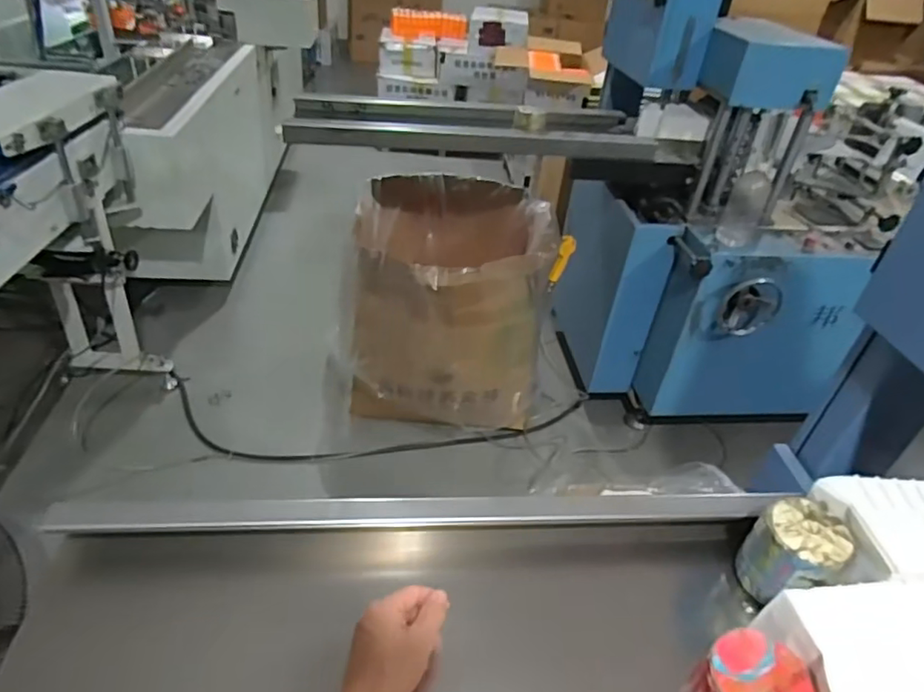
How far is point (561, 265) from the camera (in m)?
1.738
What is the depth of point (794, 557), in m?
0.591
